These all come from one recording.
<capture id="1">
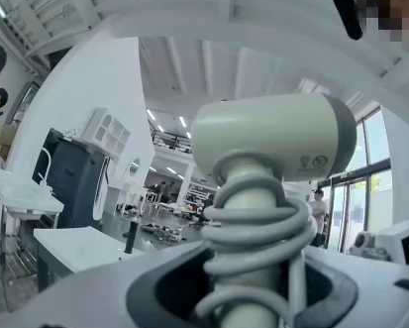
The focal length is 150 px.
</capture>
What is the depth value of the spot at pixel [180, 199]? 6.22 meters.
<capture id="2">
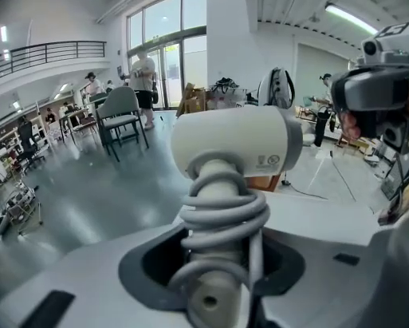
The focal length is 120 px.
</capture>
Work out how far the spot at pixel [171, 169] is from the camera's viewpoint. 1.12 meters.
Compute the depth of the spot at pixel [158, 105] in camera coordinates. 4.09 meters.
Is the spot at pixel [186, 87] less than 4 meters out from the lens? Yes.
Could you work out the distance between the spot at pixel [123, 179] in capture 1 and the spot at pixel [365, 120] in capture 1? 7.01 meters.
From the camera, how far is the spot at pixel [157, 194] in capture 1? 6.46 meters.
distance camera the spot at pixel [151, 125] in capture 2 2.27 meters.
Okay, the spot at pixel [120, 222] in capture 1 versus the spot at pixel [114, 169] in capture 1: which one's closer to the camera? The spot at pixel [120, 222] in capture 1.
